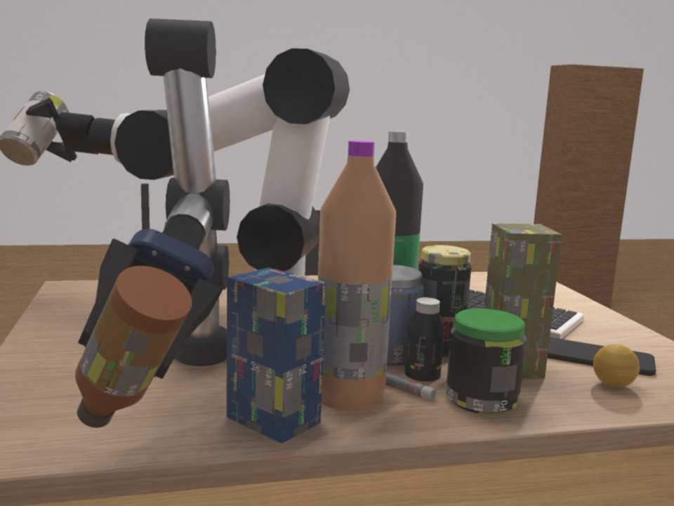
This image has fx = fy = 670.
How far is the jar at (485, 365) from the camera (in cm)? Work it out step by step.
True size ≈ 12.7 cm
Edges: (480, 413), (491, 309)
Size in pixels = √((491 - 480)² + (413 - 309)²) = 105 px
Distance from the camera = focal length · true size / size in pixels = 670 · 12.7 / 105 = 81.0 cm
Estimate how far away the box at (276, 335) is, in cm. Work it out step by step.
True size ≈ 18.3 cm
Edges: (276, 270), (276, 440)
Size in pixels = 440 - 270 = 170 px
Distance from the camera = focal length · true size / size in pixels = 670 · 18.3 / 170 = 72.1 cm
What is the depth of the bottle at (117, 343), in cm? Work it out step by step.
True size ≈ 5.6 cm
Edges: (93, 331), (158, 366)
Size in pixels = √((158 - 93)² + (366 - 331)²) = 74 px
Distance from the camera = focal length · true size / size in pixels = 670 · 5.6 / 74 = 50.7 cm
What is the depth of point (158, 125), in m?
1.018
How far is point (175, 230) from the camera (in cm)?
69.0
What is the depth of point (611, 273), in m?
3.933
